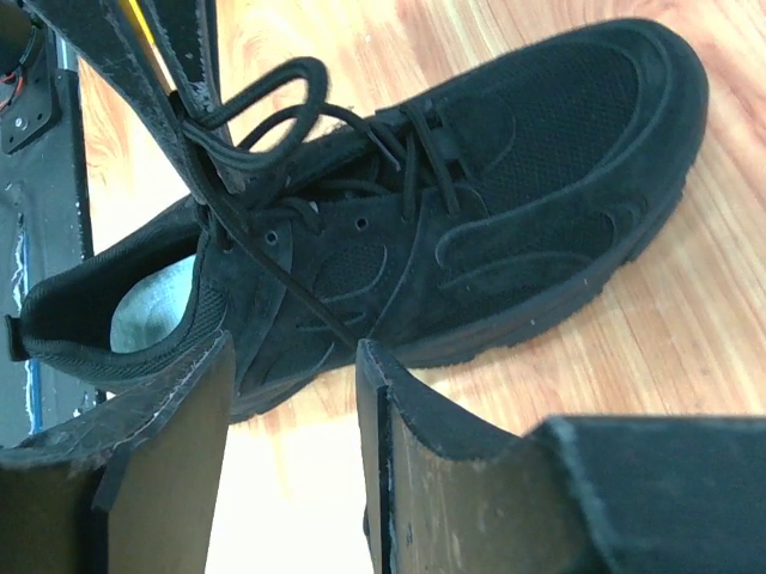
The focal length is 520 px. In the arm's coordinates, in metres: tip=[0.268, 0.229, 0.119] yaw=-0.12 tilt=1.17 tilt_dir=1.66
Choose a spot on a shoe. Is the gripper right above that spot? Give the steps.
Shoe: pixel (425, 232)
Where the gripper would land: (406, 370)
Gap right in the picture ≈ 0.032 m
Gap up in the picture ≈ 0.040 m
Picture right, in the arm's axes = (cos(yaw), sin(yaw)) = (cos(-0.12), sin(-0.12)) = (0.993, -0.120)
Picture up, in the arm's axes = (-sin(yaw), cos(yaw)) = (0.120, 0.993)
Move = gap right × picture right + gap up × picture up = 0.032 × (0.993, -0.120) + 0.040 × (0.120, 0.993) = (0.037, 0.036) m
Target = tip + move = (0.268, 0.229) + (0.037, 0.036) = (0.305, 0.265) m
Length of the move = √(0.037² + 0.036²) = 0.052 m
Lined up (within 0.02 m)? 0.052 ≥ 0.02, so no
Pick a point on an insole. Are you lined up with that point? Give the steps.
Insole: pixel (151, 310)
Where the gripper would land: (406, 370)
Gap right in the picture ≈ -0.117 m
Gap up in the picture ≈ 0.032 m
Picture right, in the arm's axes = (cos(yaw), sin(yaw)) = (cos(-0.12), sin(-0.12)) = (0.993, -0.120)
Picture up, in the arm's axes = (-sin(yaw), cos(yaw)) = (0.120, 0.993)
Move = gap right × picture right + gap up × picture up = -0.117 × (0.993, -0.120) + 0.032 × (0.120, 0.993) = (-0.112, 0.046) m
Target = tip + move = (0.268, 0.229) + (-0.112, 0.046) = (0.156, 0.275) m
Length of the move = √((-0.112)² + 0.046²) = 0.121 m
Lined up (within 0.02 m)? 0.121 ≥ 0.02, so no
